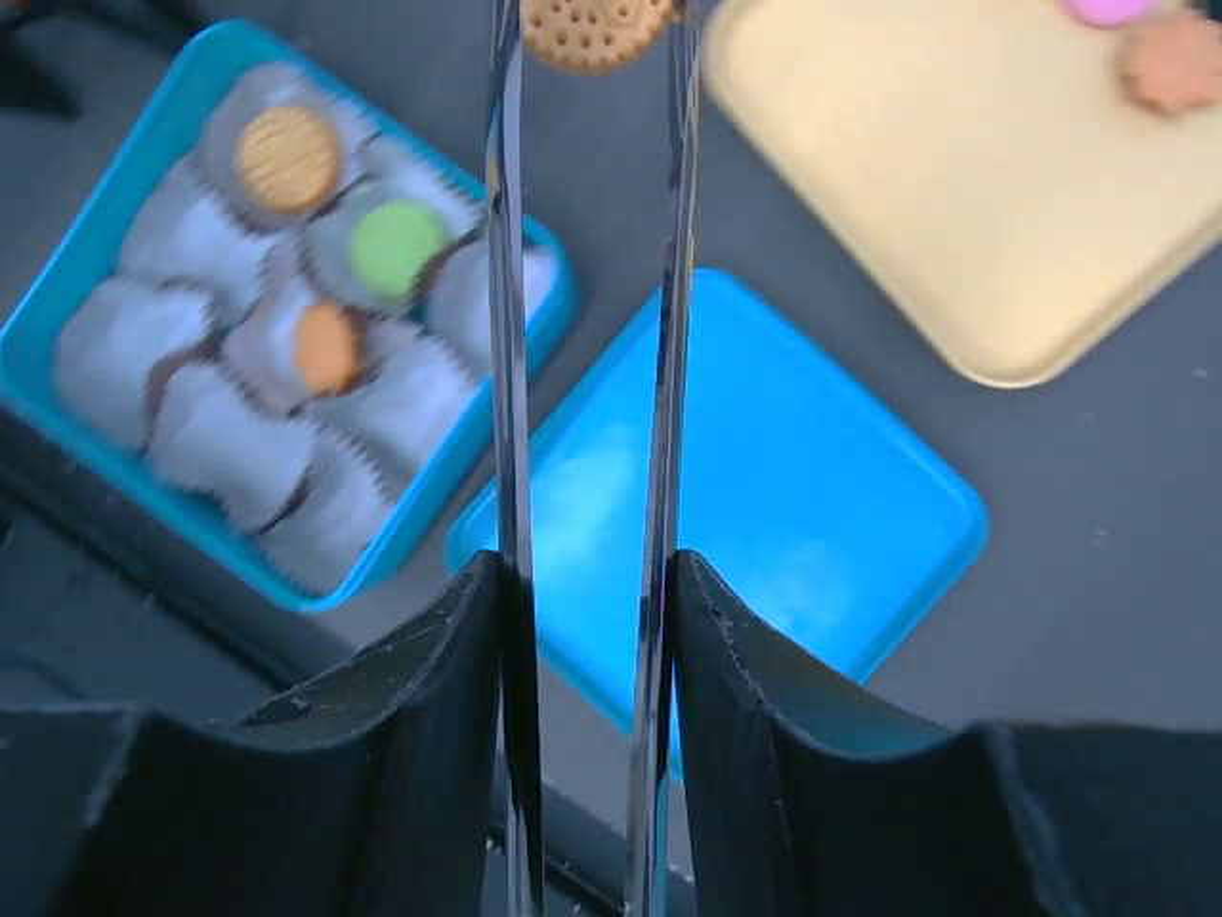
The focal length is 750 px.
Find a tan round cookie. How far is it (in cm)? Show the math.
Pixel: (596, 29)
Edges: (524, 37), (657, 37)
Apparent span = 657 − 524 = 133 px
True span ≈ 3.2 cm
Depth = focal length × true span ÷ apparent span = 750 × 3.2 ÷ 133 = 18.0 cm
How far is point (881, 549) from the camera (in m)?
0.342
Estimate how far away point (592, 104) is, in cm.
34.8
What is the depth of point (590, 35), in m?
0.174
